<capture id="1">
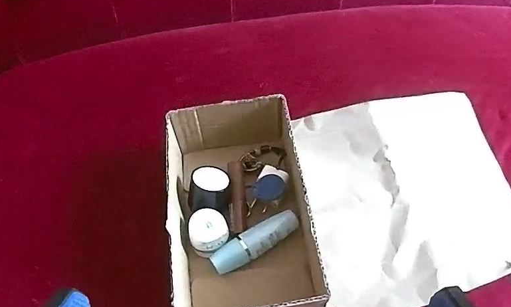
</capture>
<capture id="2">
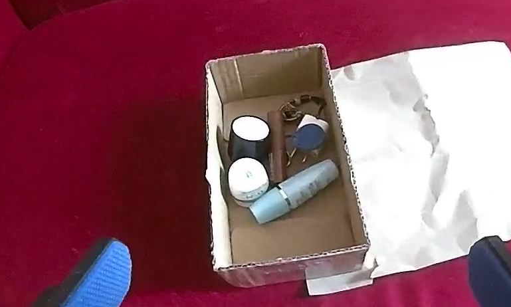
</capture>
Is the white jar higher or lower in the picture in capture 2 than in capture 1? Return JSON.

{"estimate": "higher"}

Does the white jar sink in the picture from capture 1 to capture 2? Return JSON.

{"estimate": "no"}

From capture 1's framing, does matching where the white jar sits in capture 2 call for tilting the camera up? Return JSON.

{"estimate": "no"}

